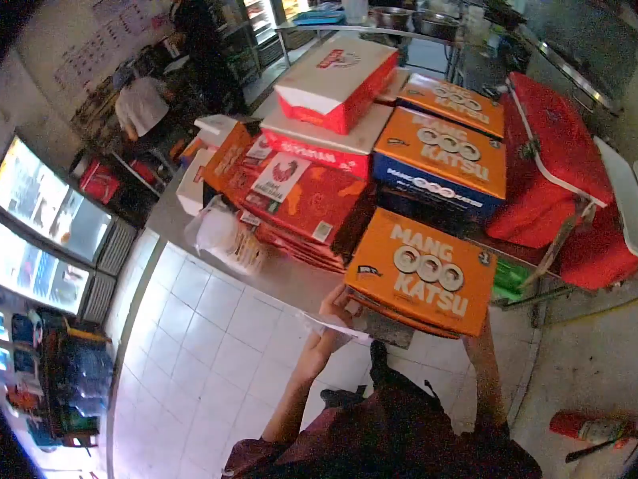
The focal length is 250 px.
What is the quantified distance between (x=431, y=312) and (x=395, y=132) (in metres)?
0.23

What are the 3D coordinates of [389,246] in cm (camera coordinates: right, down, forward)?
(8.2, 0.9, 27.6)

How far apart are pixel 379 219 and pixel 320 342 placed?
17.6 centimetres

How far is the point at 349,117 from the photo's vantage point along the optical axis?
0.28 metres

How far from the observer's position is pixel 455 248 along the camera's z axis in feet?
0.87

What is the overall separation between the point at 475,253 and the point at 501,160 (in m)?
0.13

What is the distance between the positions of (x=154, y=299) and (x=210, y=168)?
170.9cm

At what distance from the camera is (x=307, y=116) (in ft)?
1.02

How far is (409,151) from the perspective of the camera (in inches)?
10.64

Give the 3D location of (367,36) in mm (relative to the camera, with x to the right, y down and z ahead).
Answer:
(381, -1766, 1546)

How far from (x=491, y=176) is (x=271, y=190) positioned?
307mm

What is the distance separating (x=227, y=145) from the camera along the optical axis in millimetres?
538

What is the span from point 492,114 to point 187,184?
2.510 feet

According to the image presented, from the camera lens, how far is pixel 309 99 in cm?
27.6

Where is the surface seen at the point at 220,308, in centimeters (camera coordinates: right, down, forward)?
(-68.5, 47.5, 154.6)

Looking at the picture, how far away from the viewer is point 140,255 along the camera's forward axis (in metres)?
1.75

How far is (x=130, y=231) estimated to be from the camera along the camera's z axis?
5.483 feet

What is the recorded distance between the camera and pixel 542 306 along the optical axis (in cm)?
102.2
